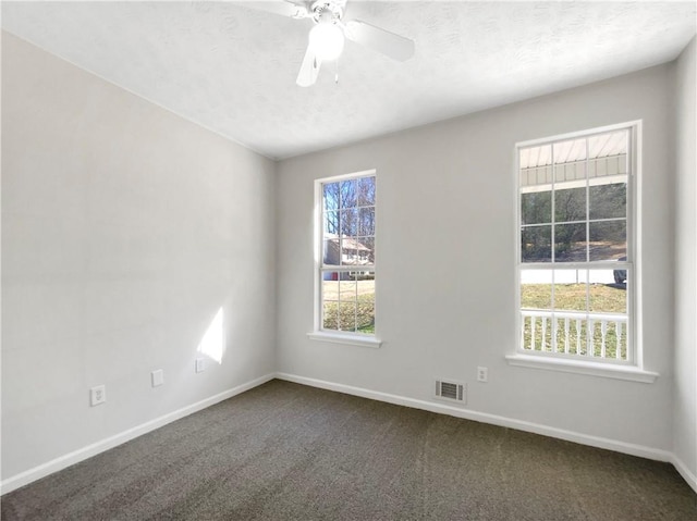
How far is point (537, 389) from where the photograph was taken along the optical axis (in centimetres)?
242

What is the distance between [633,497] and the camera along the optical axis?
1.75 m

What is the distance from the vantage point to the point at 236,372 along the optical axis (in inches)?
128

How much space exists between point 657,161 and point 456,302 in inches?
64.3

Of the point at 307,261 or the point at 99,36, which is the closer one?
the point at 99,36

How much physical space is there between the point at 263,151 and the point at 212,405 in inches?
105

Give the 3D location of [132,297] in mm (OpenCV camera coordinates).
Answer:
(-1621, 278, 2363)

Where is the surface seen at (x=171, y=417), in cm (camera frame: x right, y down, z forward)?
(-147, 130, 262)

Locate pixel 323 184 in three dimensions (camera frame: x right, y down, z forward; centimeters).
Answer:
(-28, -87, 360)

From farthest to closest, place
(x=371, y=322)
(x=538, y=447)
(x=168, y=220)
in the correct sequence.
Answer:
(x=371, y=322)
(x=168, y=220)
(x=538, y=447)

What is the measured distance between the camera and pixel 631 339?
7.28ft

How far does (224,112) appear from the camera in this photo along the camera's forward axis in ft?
8.78

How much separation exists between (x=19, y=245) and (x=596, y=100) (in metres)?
3.85

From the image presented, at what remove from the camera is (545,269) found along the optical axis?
2500 millimetres

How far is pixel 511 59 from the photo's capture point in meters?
2.00

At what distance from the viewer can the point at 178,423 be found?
2.60 metres

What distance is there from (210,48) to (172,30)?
20 centimetres

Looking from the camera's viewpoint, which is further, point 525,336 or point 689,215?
point 525,336

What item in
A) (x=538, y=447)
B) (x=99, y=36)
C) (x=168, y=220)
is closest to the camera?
(x=99, y=36)

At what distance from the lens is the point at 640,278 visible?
212cm

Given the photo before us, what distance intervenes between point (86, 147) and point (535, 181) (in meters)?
3.31

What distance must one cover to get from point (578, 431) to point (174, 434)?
9.88 ft

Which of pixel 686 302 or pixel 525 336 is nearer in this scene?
pixel 686 302
